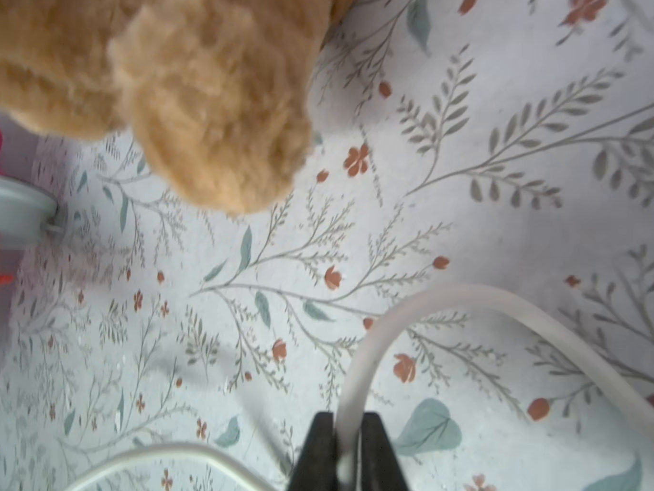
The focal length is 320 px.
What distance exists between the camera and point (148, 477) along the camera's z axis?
0.253 meters

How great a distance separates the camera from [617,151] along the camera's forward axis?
0.108m

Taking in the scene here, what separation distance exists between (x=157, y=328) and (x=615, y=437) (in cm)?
29.3

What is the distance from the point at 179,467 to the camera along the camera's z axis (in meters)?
0.233

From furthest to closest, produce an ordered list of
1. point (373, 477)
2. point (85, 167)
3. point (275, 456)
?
1. point (85, 167)
2. point (275, 456)
3. point (373, 477)

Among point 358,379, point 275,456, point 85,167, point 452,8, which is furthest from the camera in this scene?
point 85,167

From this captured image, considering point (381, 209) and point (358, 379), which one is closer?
point (358, 379)

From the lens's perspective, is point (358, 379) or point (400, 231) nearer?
point (358, 379)

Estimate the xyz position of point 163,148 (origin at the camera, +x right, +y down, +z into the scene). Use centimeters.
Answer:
(-4.4, -2.5, 9.1)

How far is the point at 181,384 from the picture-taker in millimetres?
244

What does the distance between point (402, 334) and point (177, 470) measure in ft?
0.656

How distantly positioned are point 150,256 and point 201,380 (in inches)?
4.84

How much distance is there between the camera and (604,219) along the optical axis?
0.354 ft

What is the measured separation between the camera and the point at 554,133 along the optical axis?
120 mm

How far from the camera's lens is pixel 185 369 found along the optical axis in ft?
0.798

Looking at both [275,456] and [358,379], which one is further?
[275,456]

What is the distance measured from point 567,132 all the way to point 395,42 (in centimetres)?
9.7

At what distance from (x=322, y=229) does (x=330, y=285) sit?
1.19 inches

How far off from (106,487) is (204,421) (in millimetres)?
152

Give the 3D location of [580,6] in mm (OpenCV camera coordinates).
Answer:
(100, -87, 120)

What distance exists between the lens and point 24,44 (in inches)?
4.90

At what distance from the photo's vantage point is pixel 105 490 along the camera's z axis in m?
0.290

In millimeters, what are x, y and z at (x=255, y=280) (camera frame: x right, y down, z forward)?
(-46, 21, 211)
